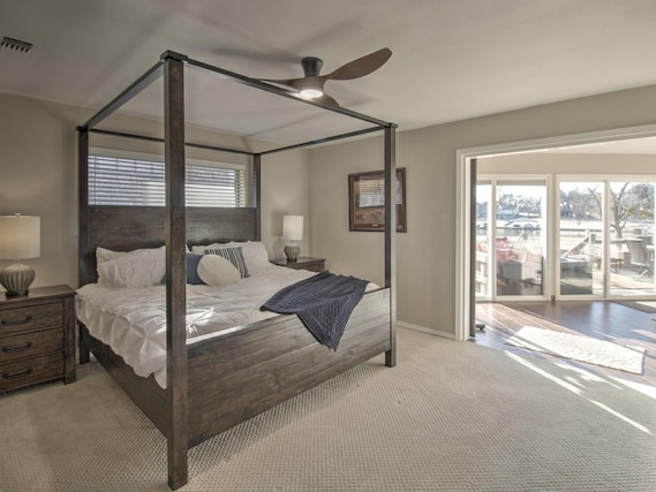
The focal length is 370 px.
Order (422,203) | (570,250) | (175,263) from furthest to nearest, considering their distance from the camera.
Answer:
1. (570,250)
2. (422,203)
3. (175,263)

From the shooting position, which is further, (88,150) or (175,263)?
(88,150)

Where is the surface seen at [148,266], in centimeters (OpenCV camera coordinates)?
(-162, 19, 334)

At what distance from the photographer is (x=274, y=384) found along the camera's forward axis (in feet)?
7.70

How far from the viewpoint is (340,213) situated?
519 centimetres

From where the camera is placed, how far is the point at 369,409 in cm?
261

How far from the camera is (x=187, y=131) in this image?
418 cm

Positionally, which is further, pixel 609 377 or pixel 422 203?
pixel 422 203

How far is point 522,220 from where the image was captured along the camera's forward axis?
6056 mm

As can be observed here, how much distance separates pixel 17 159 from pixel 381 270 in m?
3.85

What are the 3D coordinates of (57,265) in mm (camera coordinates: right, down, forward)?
(-2450, 178, 3350)

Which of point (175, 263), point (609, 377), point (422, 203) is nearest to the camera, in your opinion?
point (175, 263)

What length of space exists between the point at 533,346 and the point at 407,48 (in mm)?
3249

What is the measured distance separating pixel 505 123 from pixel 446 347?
92.2 inches

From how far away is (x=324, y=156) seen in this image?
5340 mm

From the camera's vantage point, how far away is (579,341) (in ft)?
13.0

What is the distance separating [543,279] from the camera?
598 centimetres

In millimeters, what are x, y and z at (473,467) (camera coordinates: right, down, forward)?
(794, 1209, 2003)

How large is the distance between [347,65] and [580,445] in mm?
2621

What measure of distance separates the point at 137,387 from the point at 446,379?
2.32 m

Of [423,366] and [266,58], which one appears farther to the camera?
[423,366]

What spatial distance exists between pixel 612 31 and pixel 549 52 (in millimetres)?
330

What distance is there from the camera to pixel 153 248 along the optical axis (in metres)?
3.76
